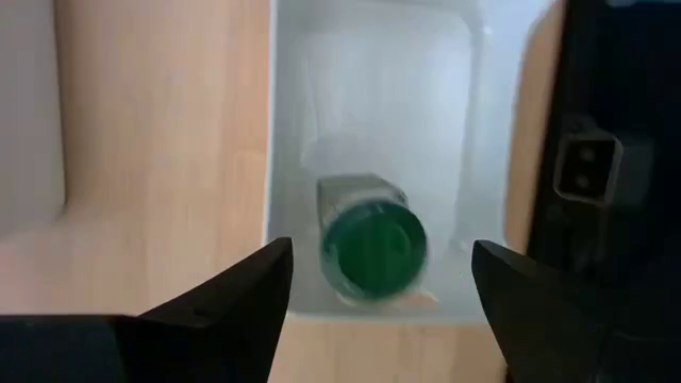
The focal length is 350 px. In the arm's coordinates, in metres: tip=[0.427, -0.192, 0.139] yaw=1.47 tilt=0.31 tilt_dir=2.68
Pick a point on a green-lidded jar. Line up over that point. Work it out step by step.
Green-lidded jar: pixel (371, 247)
Spot straight below the gripper: (361, 239)
Error right in the picture ~ 0.004 m
Error up in the picture ~ -0.003 m
Picture right, in the arm's axes = (cos(yaw), sin(yaw)) = (cos(1.47), sin(1.47)) = (0.101, 0.995)
Picture up, in the arm's axes = (-sin(yaw), cos(yaw)) = (-0.995, 0.101)
Move = error right * picture right + error up * picture up = 0.004 * (0.101, 0.995) + (-0.003) * (-0.995, 0.101) = (0.003, 0.004) m
Target = tip + move = (0.427, -0.192) + (0.003, 0.004) = (0.430, -0.188) m
Length of the move = sqrt(0.003**2 + 0.004**2) = 0.005 m
Lined up before moving (within 0.02 m)? 0.005 < 0.02, so yes
